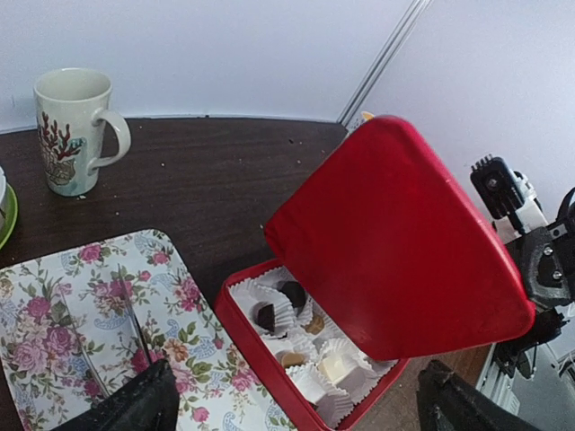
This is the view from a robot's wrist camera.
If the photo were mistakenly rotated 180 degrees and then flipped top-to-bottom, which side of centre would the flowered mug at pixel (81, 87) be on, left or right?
right
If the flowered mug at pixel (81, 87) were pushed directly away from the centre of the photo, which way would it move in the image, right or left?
left
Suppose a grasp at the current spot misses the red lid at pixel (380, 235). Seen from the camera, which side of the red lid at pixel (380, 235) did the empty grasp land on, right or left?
left
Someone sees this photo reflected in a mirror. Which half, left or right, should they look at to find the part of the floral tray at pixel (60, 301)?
right
